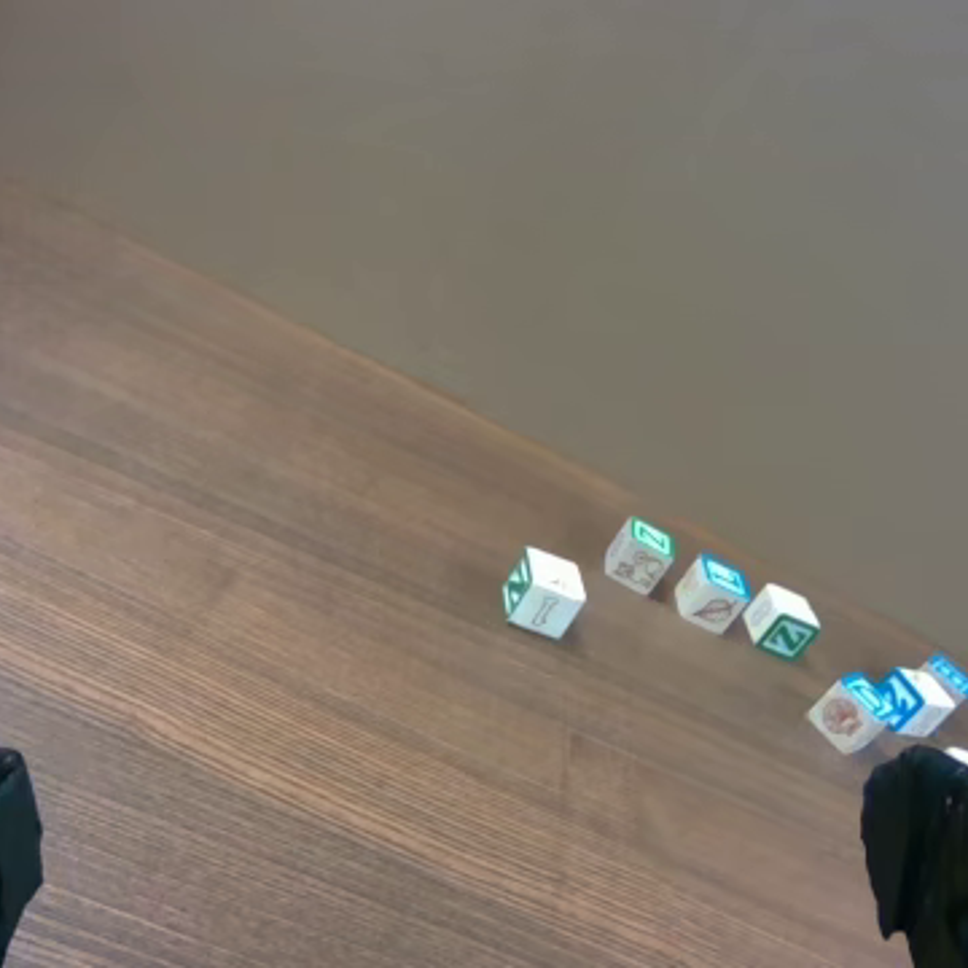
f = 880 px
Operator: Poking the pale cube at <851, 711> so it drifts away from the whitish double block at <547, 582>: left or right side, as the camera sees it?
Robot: left
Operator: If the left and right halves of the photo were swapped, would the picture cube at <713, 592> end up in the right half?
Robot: no
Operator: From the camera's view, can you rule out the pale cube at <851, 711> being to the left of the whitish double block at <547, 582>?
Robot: yes
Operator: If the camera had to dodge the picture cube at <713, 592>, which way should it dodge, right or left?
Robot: left
